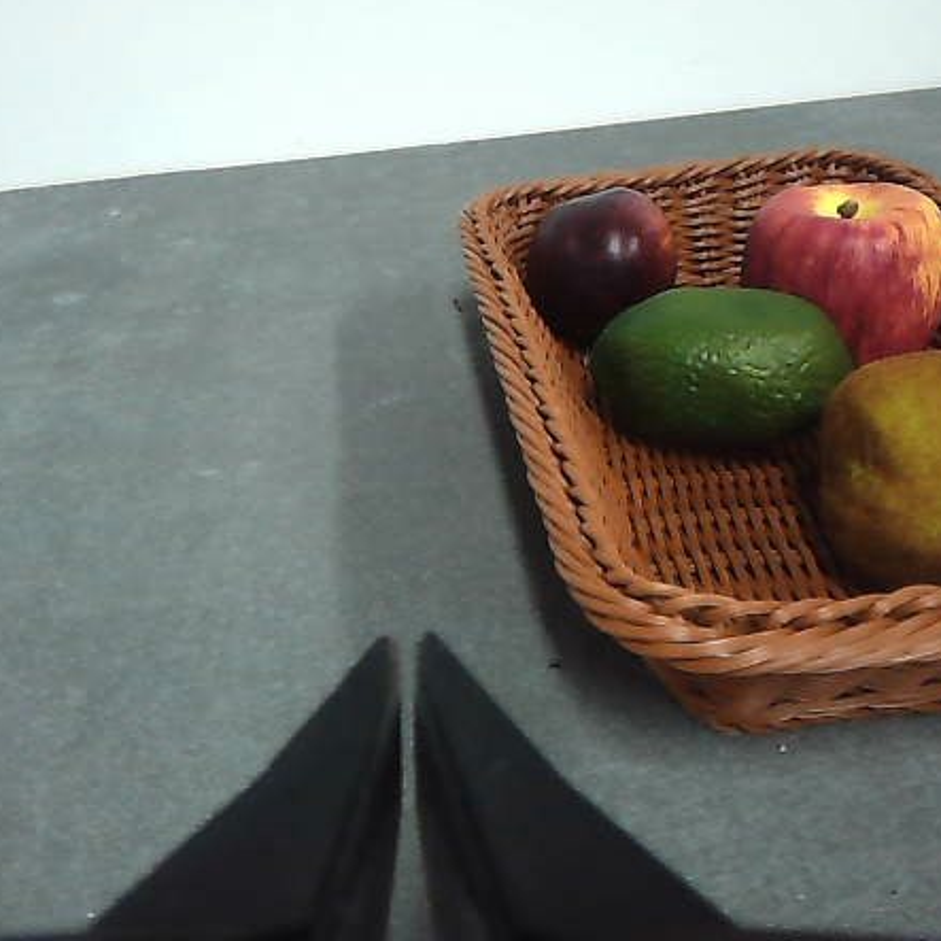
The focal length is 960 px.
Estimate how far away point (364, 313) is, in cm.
48.2
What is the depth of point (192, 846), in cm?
7.7
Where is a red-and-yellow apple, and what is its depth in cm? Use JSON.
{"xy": [863, 249], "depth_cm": 32.8}
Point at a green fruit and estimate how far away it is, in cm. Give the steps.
Position in the image: (706, 366)
Edges: (720, 287), (720, 447)
Span in the image = 447 − 287 = 160 px
Physical span ≈ 5.4 cm
Depth = focal length × physical span ÷ span in the image = 960 × 5.4 ÷ 160 = 32.4 cm
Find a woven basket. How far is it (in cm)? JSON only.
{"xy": [693, 557], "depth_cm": 29.2}
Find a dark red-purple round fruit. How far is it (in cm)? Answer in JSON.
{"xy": [602, 251], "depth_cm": 37.7}
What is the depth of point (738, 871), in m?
0.221
